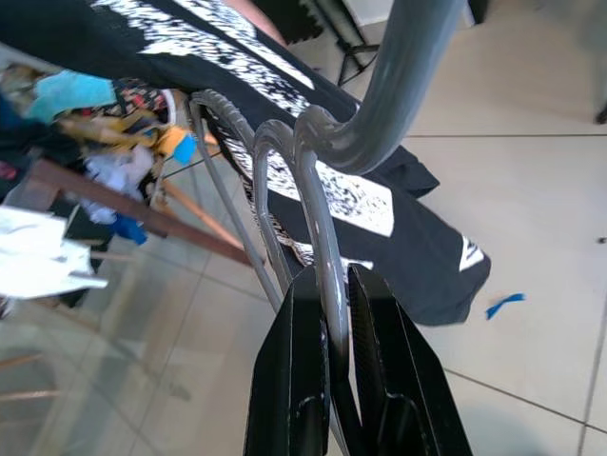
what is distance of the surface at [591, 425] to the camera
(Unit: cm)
64.2 cm

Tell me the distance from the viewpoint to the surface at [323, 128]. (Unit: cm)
7.1 cm

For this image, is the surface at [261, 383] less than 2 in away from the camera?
no

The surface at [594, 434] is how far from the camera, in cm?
63.9 cm

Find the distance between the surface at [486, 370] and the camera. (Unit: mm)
759 mm

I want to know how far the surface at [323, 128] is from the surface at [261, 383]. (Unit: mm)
47 mm

